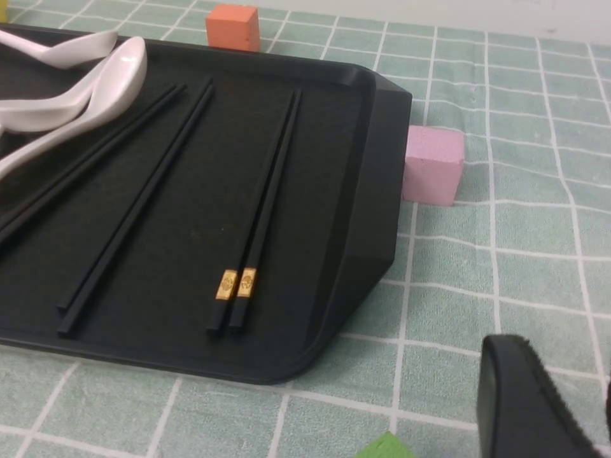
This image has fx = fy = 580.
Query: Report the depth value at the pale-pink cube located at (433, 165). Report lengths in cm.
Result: 35.0
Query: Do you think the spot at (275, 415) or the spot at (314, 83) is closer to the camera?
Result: spot at (275, 415)
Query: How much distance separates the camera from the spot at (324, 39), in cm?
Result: 58.3
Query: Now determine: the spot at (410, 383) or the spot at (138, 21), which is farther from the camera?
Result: spot at (138, 21)
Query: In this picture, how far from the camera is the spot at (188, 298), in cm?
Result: 30.7
